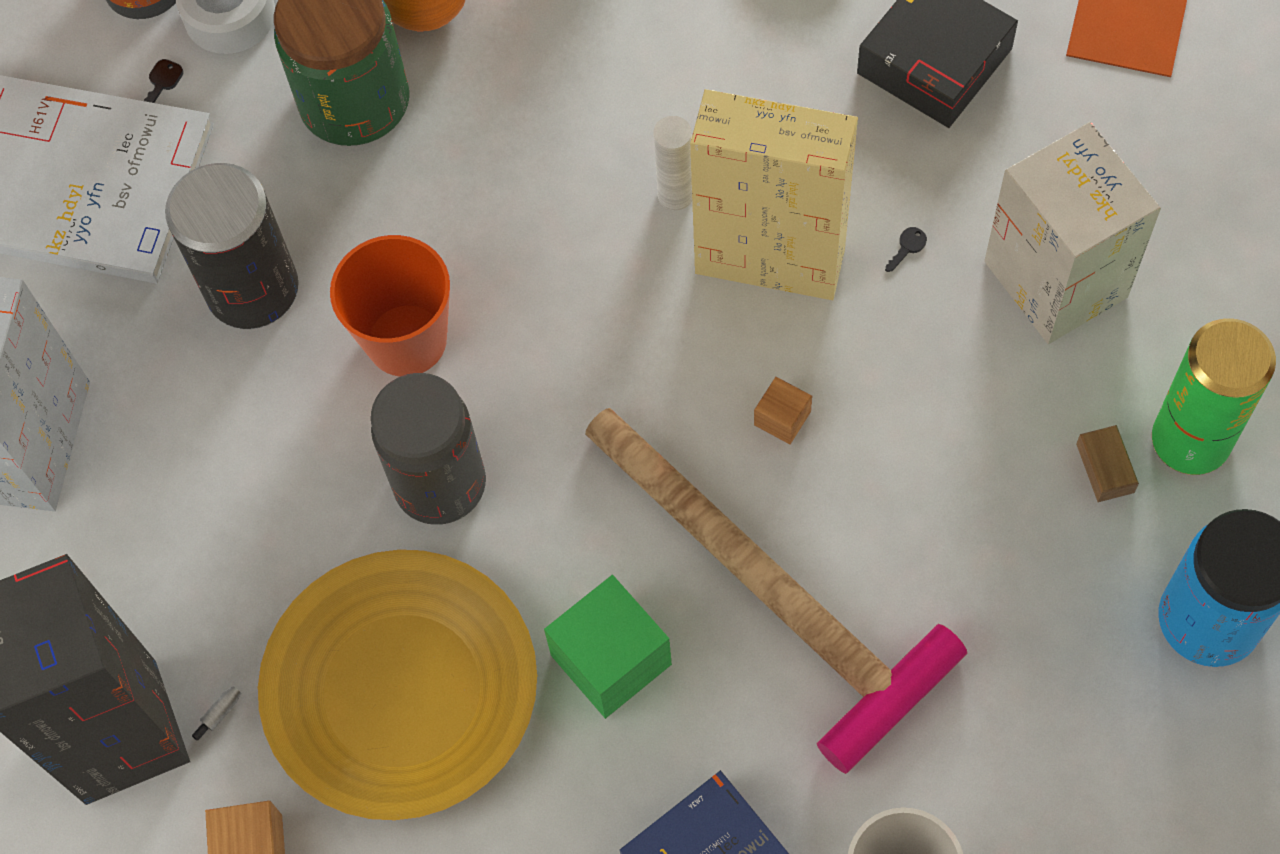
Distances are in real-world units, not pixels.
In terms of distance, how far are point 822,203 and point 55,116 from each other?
576mm

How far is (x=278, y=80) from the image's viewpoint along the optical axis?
1.575 m

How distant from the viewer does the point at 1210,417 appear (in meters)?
1.335

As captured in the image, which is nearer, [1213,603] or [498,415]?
[1213,603]

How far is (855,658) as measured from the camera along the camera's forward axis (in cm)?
135.6

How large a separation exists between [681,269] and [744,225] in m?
0.095

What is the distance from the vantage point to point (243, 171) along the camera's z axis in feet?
4.607

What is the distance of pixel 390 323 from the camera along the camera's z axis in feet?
4.879

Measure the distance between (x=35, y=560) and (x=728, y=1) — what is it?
2.087 feet

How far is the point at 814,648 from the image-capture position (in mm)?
1370

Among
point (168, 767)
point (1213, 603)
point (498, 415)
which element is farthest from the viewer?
point (498, 415)

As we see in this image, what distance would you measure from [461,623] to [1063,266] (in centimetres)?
45.0

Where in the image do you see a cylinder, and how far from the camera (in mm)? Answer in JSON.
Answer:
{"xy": [673, 162], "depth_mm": 1457}

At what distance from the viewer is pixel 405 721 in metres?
1.374

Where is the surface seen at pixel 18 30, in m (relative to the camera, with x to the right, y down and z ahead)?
(-0.463, -0.295, 1.601)

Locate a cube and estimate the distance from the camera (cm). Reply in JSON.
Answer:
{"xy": [608, 646], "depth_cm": 133.4}

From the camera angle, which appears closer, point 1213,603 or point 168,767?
point 1213,603

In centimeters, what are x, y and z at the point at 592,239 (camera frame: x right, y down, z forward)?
(-3.3, -13.2, 151.2)

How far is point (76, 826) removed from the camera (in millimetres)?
1359
